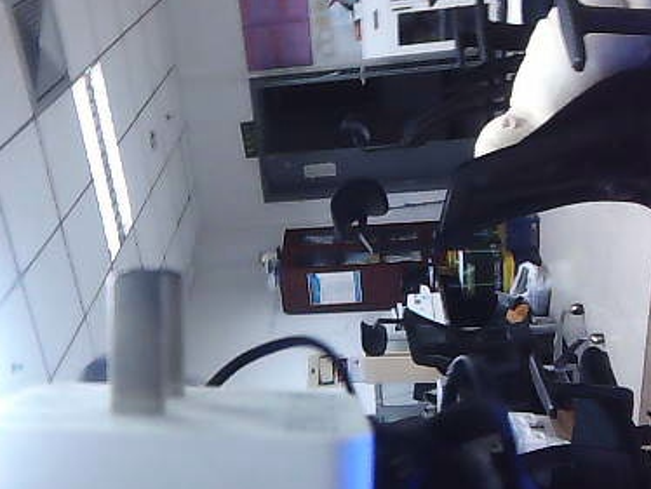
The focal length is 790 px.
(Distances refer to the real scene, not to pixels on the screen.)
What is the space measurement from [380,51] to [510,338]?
2.237 m

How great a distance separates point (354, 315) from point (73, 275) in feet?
7.293

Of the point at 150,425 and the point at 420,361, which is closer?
the point at 150,425

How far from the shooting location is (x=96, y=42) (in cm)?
435.7

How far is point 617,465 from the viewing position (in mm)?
2460

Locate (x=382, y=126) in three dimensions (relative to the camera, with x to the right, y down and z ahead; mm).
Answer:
(380, -802, 5402)

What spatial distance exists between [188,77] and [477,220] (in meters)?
4.161

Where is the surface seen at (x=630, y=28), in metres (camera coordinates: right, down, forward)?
(0.673, -0.480, 1.831)

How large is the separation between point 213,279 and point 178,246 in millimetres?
394

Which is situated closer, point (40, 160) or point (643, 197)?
point (643, 197)

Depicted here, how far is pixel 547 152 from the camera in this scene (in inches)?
71.50

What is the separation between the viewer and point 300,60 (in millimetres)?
5660

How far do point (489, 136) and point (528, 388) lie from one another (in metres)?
1.371

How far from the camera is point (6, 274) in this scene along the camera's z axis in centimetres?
322.3

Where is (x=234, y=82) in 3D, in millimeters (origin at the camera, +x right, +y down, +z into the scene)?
(-657, -1169, 5651)

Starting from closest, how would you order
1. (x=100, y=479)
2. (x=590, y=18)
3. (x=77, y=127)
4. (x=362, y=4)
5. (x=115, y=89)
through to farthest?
(x=100, y=479) < (x=590, y=18) < (x=77, y=127) < (x=115, y=89) < (x=362, y=4)

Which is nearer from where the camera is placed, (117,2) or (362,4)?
(117,2)

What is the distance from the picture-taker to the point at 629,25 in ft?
5.993

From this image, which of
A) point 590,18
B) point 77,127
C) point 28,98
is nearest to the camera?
point 590,18

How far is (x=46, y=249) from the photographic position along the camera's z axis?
360.6 cm

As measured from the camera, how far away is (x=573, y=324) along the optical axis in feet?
13.822

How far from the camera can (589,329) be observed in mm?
4006

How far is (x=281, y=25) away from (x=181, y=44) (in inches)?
28.58
